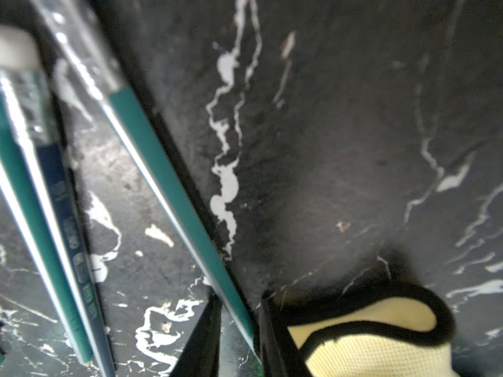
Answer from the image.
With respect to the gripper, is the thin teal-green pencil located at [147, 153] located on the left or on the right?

Confirmed: left.

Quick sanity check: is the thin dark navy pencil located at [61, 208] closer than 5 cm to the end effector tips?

No.

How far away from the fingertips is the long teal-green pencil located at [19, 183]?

Estimated at 8.8 cm.

